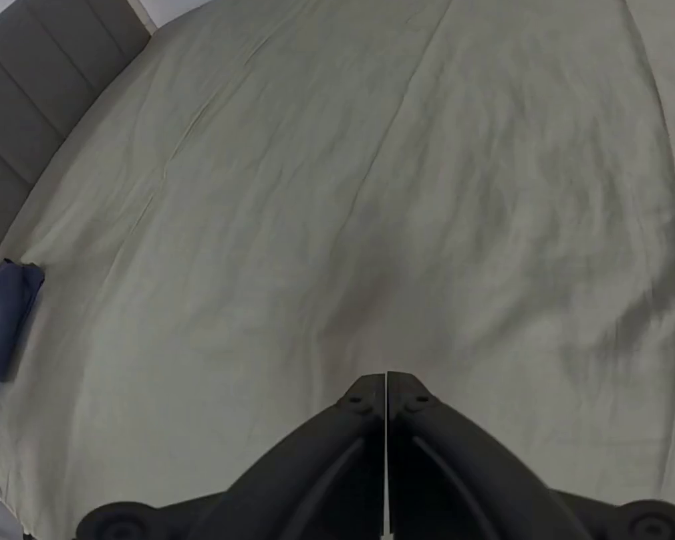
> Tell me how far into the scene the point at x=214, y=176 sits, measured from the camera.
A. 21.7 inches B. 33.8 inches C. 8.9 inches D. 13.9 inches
D.
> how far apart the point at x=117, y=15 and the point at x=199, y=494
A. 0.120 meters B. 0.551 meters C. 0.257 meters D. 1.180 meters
D.
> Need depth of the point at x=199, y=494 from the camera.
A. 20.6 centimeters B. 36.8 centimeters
A.
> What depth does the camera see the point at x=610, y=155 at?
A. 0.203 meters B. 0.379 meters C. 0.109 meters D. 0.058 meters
A.
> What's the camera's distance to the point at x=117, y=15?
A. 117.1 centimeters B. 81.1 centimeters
B.
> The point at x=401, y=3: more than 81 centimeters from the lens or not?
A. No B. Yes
A.
